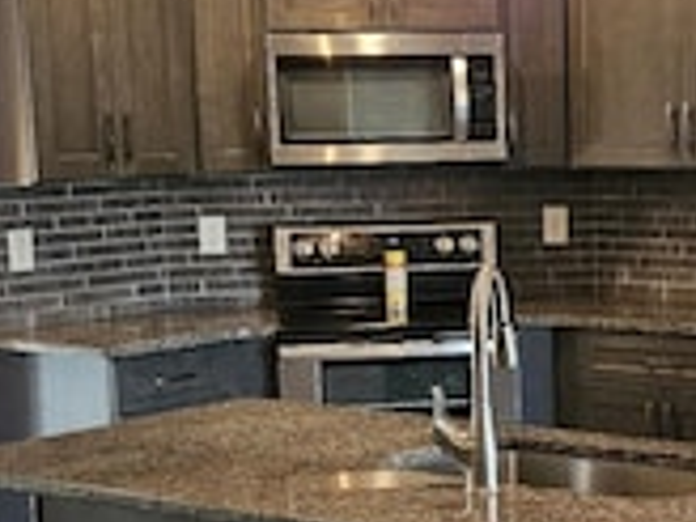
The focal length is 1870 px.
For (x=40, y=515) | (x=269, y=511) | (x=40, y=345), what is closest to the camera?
(x=269, y=511)

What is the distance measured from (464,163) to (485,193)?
48 cm

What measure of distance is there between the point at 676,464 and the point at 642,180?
9.99ft

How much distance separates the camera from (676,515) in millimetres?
2771

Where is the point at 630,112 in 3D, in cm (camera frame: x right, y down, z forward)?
(87, -46, 576)

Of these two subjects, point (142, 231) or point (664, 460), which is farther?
point (142, 231)

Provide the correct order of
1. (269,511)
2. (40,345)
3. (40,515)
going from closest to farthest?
(269,511)
(40,515)
(40,345)

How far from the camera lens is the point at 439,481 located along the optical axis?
3.20m

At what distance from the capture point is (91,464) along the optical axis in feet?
11.1

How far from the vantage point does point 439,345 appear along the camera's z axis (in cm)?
561

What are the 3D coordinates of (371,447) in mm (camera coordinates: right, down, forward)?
(44, 345, 3470)

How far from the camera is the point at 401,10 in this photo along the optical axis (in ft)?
19.0

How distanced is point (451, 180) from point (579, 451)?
3029 mm

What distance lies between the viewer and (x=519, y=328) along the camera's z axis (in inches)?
225

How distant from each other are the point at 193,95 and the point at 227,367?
0.86 metres

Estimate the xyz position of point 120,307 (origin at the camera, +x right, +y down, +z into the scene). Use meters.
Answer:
(-0.70, 0.15, 6.02)

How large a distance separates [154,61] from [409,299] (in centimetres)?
113

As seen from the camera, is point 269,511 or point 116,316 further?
point 116,316

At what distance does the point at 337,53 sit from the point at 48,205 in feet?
3.24

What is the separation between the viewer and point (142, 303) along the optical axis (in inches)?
238

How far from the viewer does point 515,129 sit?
5918 mm

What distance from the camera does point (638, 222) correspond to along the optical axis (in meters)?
6.23

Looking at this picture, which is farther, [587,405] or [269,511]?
[587,405]
